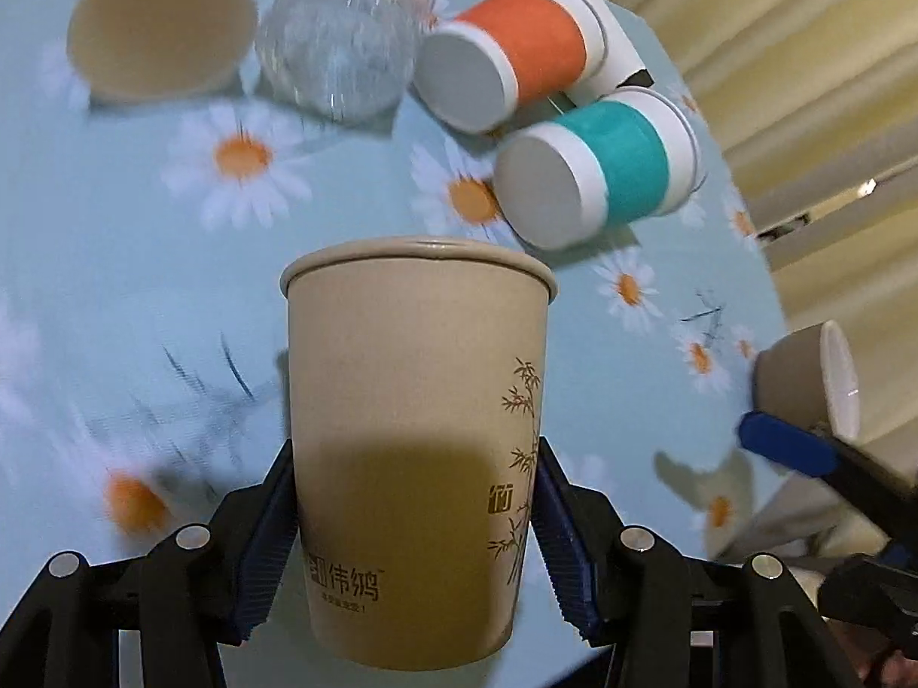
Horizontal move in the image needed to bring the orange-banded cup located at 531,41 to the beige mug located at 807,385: right.
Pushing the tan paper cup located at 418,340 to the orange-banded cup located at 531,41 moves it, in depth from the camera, farther
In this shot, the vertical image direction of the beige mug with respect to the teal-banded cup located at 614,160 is down.
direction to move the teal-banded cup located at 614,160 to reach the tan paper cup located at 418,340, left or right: left
